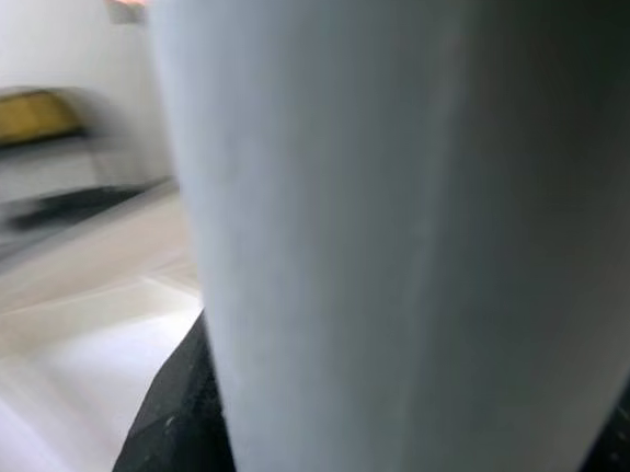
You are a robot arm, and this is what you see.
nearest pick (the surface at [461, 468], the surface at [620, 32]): the surface at [620, 32]
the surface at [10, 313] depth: 29.9 cm
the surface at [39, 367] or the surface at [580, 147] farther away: the surface at [39, 367]
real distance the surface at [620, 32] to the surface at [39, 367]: 32.3 cm
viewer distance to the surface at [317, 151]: 4.6 cm
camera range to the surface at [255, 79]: 4.7 cm
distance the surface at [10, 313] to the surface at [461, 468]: 32.8 cm
